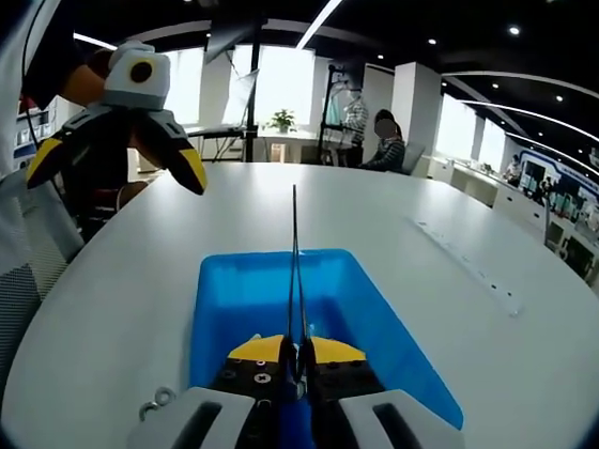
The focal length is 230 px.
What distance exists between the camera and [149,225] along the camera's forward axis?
30.0 centimetres

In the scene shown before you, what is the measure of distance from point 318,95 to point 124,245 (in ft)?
14.429

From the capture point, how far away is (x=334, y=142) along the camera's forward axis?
2.174 meters

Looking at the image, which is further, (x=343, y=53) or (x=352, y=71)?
(x=343, y=53)

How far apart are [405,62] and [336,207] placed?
4623 mm

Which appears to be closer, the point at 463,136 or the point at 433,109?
the point at 433,109

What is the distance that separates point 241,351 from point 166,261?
19.4 centimetres

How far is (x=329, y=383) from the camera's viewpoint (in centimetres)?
6.4

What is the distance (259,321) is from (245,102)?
2.730 ft

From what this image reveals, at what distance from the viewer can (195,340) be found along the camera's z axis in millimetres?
94

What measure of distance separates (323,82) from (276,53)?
108.5 cm

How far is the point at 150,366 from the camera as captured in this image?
0.372 ft

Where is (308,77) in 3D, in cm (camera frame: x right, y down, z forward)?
(17.2, -281.7, 366.0)

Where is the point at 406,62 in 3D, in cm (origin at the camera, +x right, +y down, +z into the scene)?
(206.0, -316.8, 316.8)

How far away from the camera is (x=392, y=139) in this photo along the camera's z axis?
195.5 cm

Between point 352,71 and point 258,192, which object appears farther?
point 352,71

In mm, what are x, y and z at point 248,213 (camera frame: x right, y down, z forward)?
(-84, -19, 369)

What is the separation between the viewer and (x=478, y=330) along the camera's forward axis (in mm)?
161

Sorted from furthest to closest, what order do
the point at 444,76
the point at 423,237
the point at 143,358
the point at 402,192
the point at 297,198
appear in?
the point at 444,76
the point at 402,192
the point at 297,198
the point at 423,237
the point at 143,358

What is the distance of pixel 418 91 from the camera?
10.352 feet

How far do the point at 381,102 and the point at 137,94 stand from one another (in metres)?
4.818

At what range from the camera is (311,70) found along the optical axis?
361.8 cm

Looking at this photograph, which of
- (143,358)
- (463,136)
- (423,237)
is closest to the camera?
(143,358)
